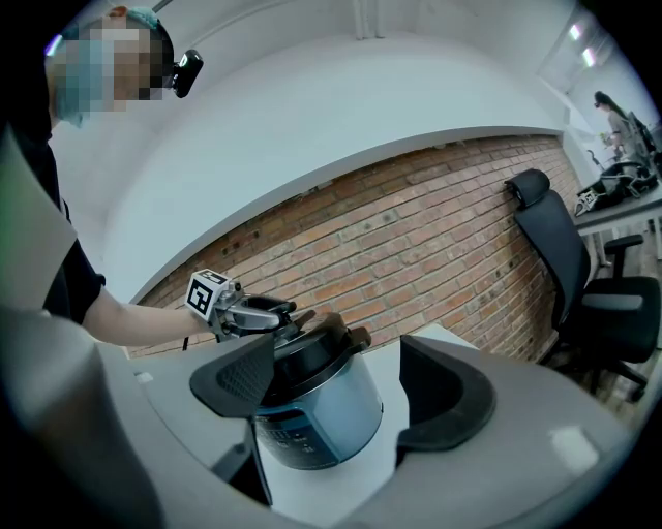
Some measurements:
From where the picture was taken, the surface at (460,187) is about 545 mm away.
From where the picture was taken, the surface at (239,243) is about 658 mm away.
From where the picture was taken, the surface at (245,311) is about 239 mm away.
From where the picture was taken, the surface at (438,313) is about 520 mm away.
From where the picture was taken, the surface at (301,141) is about 509 mm away.
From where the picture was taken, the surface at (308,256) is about 608 mm away.
